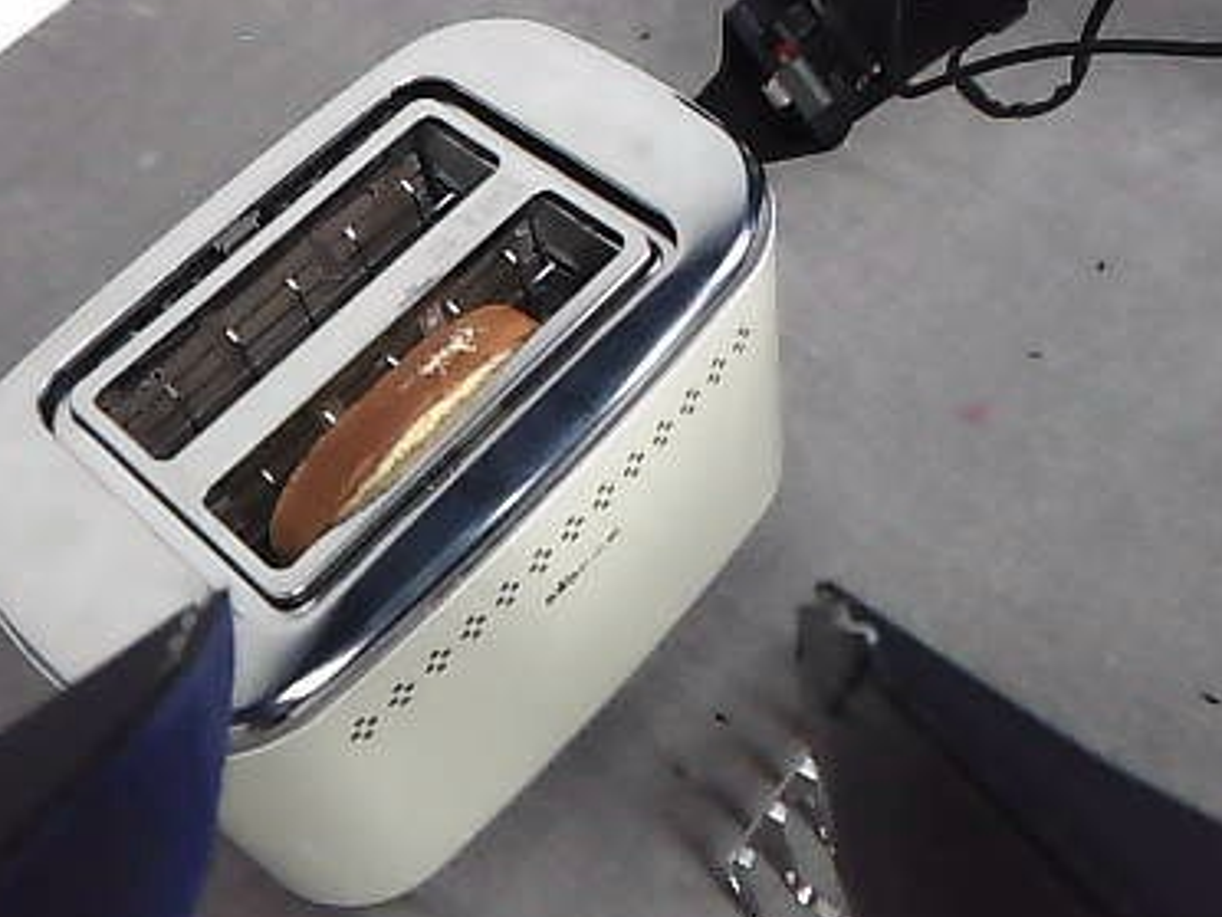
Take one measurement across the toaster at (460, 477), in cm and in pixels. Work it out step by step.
Physical size ≈ 21.3 cm
Edge pixels: (195, 212), (641, 658)
Apparent size = √((641 - 195)² + (658 - 212)²) = 631 px
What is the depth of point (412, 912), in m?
0.517
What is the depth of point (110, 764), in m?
0.098
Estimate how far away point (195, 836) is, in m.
0.117
